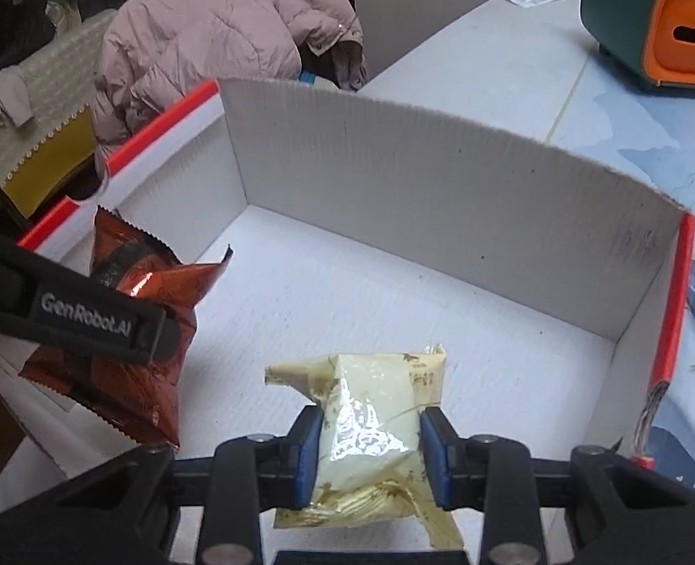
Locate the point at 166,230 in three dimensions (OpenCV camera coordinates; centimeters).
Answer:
(-11.4, -3.3, 29.1)

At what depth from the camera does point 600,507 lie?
0.063 metres

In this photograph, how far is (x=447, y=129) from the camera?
0.743ft

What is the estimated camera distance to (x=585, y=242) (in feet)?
0.723

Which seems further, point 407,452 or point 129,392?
point 129,392

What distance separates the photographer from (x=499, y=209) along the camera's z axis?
9.44 inches

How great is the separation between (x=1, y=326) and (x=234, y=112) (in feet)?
0.777

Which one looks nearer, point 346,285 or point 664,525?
point 664,525

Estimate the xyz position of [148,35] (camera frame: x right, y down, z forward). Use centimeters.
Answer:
(-38.9, -48.0, 80.2)

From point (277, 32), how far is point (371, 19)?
0.437 meters

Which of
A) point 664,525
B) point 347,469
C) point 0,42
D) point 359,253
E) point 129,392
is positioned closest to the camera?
point 664,525

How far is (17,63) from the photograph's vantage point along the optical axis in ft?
3.966

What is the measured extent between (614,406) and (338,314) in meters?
0.163

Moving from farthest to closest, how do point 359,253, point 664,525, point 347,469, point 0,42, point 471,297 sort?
point 0,42
point 359,253
point 471,297
point 347,469
point 664,525

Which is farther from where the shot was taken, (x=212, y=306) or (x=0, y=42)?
(x=0, y=42)

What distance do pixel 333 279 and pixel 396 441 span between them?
182 mm

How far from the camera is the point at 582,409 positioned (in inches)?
9.11

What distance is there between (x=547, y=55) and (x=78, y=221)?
1.684ft

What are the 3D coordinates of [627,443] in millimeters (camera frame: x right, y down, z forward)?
(92, 52, 135)

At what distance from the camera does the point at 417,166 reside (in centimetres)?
25.1

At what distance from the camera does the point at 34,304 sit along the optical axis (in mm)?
94

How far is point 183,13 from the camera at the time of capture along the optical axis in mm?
799

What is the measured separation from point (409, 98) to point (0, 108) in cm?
136.7
